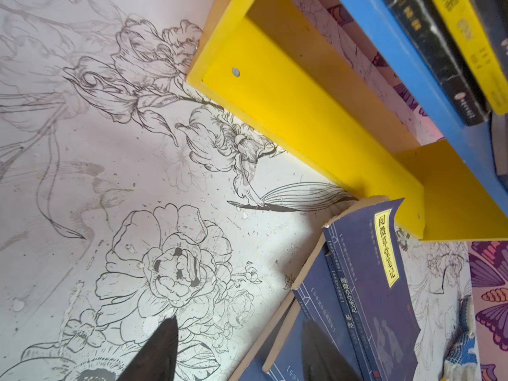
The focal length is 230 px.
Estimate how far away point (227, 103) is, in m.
0.237
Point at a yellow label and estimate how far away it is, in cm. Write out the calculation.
Position in the image: (383, 236)
Edges: (381, 211), (391, 286)
Size in the image = sqrt((391 - 381)**2 + (286 - 211)**2) = 76 px
Physical size ~ 9.1 cm
Distance = focal length * physical size / size in the image = 230 * 9.1 / 76 = 27.5 cm
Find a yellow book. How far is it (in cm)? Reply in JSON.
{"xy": [488, 74], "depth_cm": 16.7}
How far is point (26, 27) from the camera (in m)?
0.161
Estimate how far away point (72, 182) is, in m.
0.162
